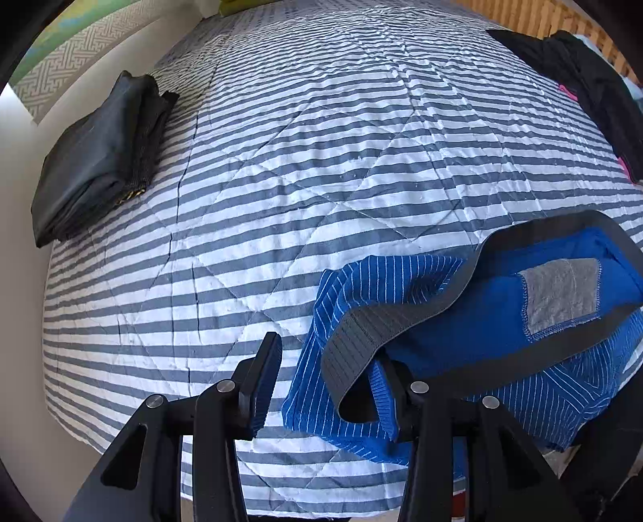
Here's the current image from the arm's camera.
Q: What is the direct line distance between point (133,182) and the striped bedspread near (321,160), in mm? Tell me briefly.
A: Just about 249 mm.
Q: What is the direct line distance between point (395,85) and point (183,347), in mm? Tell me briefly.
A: Just about 377 mm.
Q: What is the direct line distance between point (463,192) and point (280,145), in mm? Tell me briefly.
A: Just about 184 mm.
